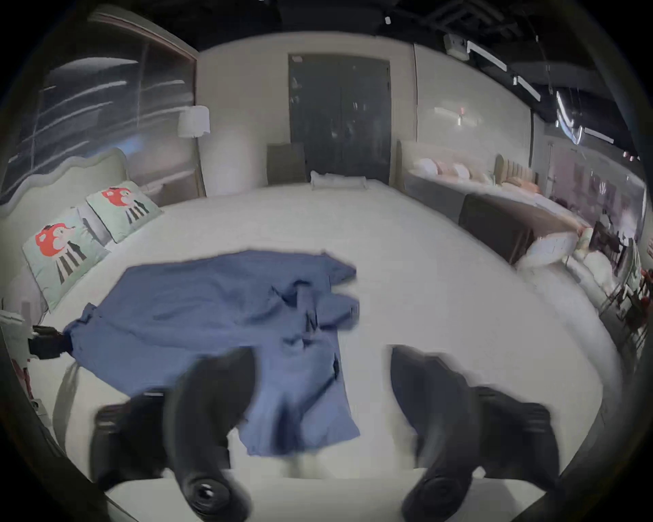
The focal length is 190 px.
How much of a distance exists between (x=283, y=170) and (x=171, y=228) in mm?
1317

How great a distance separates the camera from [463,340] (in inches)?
7.98

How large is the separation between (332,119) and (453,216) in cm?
199.3

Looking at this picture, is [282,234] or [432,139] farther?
[432,139]

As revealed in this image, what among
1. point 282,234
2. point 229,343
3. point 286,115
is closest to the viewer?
point 229,343

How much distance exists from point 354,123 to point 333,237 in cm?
261.2

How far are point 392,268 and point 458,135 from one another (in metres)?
3.590

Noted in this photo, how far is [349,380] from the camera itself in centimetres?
17.6

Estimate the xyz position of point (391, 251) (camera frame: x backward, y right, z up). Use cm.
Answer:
(-40.4, 14.1, 2.2)

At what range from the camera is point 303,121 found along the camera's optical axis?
2162 mm

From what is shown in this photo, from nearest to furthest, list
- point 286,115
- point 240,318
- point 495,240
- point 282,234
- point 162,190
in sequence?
1. point 240,318
2. point 282,234
3. point 495,240
4. point 162,190
5. point 286,115

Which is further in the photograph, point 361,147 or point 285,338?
point 361,147

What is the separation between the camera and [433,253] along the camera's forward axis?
397mm

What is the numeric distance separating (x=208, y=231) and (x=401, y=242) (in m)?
0.580

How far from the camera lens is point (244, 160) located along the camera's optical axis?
2274 mm

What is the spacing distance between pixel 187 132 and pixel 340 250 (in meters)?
2.297

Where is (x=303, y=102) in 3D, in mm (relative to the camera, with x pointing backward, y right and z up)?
(-2016, -313, 2144)

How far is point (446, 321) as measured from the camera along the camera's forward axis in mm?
235

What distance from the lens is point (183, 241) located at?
50.3 cm

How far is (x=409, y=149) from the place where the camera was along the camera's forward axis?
2.296 meters

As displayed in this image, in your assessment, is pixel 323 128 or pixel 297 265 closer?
pixel 297 265

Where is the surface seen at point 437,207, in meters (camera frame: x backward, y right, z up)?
(-1.804, 1.195, 0.590)

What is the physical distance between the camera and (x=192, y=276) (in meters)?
0.333
